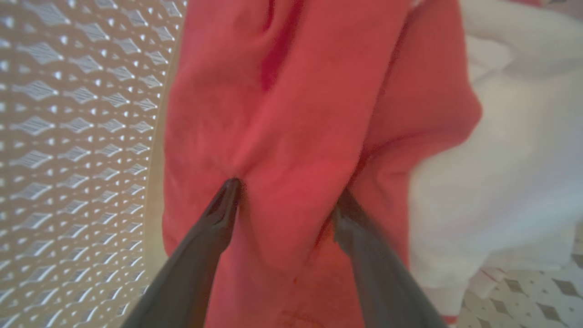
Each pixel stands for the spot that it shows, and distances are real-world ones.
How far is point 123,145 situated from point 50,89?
4.2cm

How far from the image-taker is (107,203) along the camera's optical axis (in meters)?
0.116

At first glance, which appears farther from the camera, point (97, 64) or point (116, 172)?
point (116, 172)

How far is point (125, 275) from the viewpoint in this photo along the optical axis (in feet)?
0.445

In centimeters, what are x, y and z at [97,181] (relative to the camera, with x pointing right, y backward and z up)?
(-9.6, -10.8, -1.2)

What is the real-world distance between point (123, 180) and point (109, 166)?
0.042 ft

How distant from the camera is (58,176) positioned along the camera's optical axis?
9.1 centimetres

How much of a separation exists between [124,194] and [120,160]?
0.021 meters

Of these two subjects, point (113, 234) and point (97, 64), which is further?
point (113, 234)

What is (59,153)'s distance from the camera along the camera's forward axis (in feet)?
0.291

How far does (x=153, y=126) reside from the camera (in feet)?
0.415

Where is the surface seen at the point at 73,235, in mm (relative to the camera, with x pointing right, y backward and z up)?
(-105, -103, -38)

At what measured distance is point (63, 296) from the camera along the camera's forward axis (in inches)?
4.06

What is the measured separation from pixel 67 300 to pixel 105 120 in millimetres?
94

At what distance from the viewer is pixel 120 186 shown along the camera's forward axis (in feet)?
0.396

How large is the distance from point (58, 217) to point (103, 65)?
0.232 ft

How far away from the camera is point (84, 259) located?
0.365 ft

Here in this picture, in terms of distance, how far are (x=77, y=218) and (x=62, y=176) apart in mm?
24

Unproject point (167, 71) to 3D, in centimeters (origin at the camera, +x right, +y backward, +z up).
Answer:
(-6.6, -11.9, 4.6)

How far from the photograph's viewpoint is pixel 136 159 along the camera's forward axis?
12.5 centimetres

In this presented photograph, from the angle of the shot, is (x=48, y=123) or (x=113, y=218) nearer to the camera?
(x=48, y=123)
